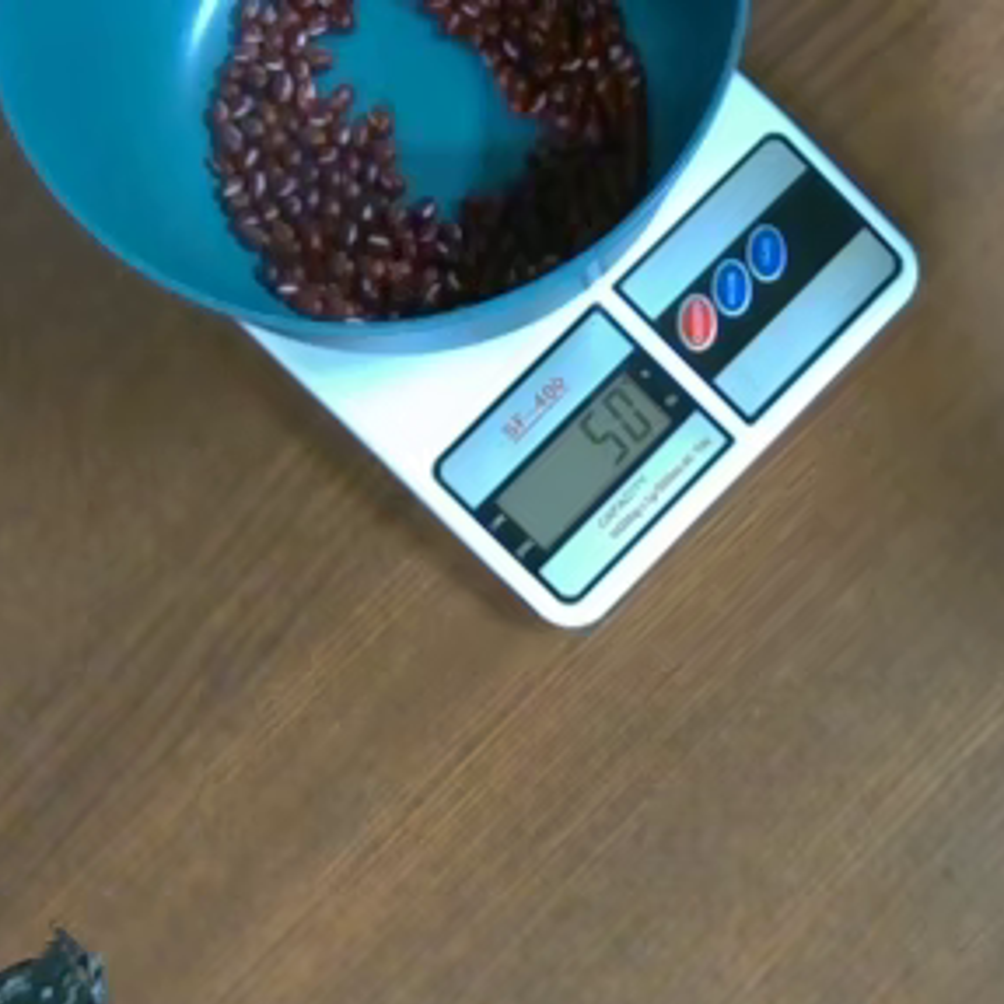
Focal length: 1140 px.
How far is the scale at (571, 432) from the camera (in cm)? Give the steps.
Physical span: about 15.2 cm
Edge pixels: (412, 488), (783, 117)
Apparent span = sqrt((783 - 412)^2 + (488 - 117)^2) = 525 px
Distance = focal length * physical span / apparent span = 1140 * 15.2 / 525 = 33.0 cm
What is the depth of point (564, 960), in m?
0.323
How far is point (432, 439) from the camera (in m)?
0.316
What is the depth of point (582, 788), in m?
0.328
